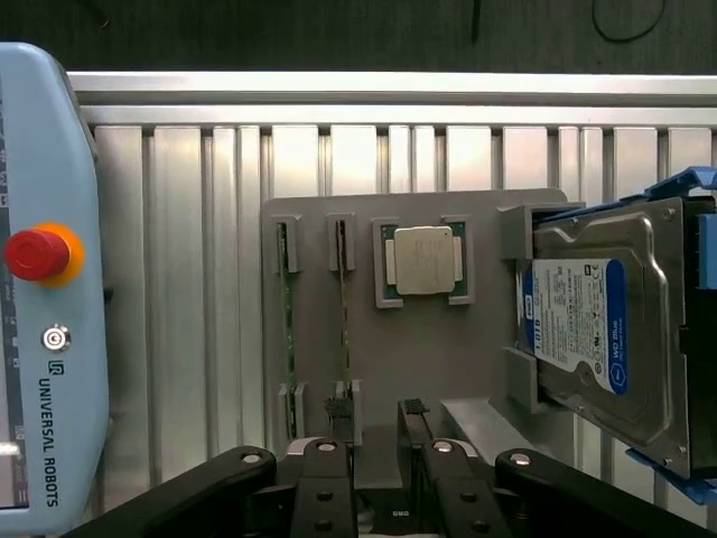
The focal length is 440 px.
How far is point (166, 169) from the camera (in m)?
0.298
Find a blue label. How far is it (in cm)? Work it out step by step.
Location: (613, 271)
Edges: (615, 260), (617, 393)
Apparent size = √((617 - 615)² + (393 - 260)²) = 133 px
Physical size ≈ 5.8 cm
Depth = focal length × physical size / apparent size = 440 × 5.8 / 133 = 19.2 cm
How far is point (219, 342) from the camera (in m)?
0.302
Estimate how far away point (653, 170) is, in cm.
31.1
